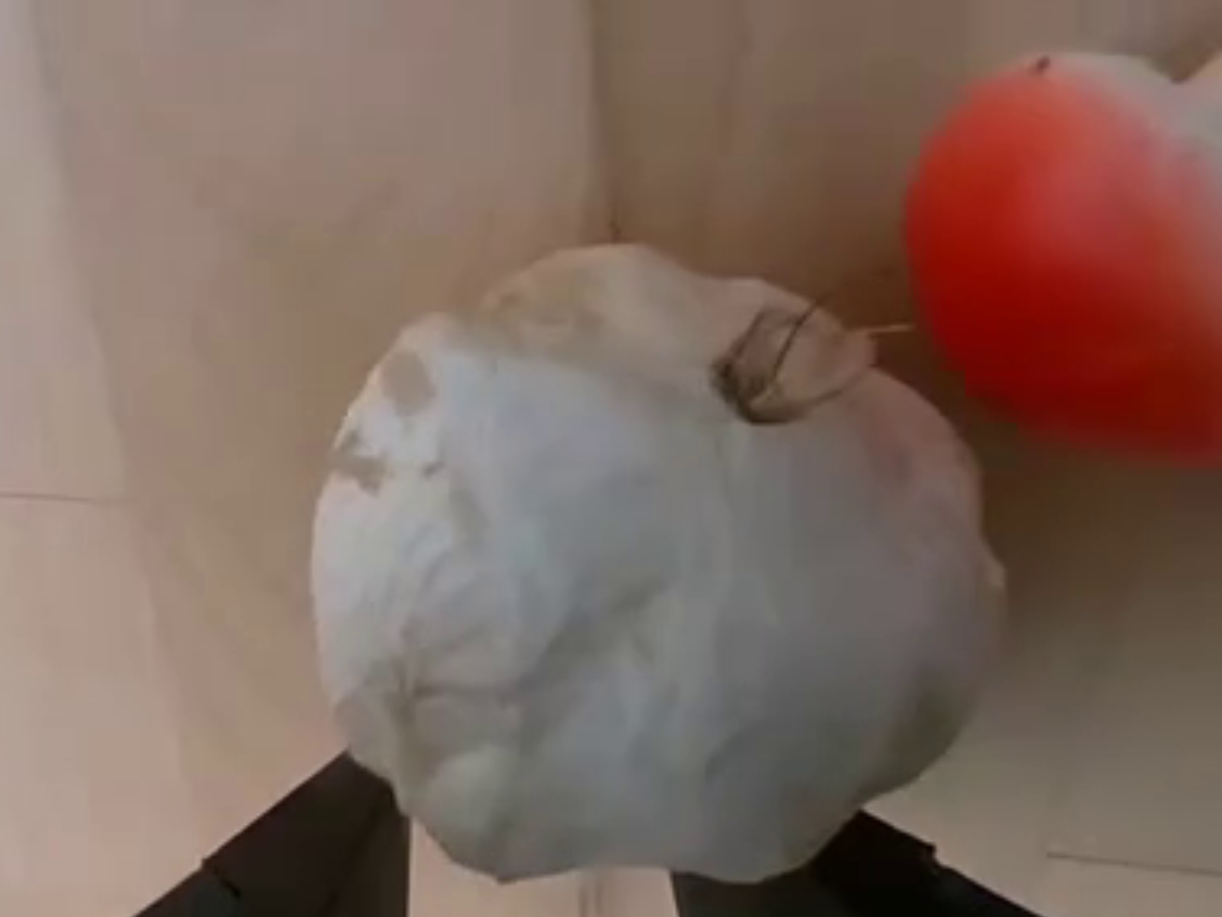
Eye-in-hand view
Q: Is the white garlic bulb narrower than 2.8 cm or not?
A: Nope
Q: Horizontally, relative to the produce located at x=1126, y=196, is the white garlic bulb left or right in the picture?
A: left
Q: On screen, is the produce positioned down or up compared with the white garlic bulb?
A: up
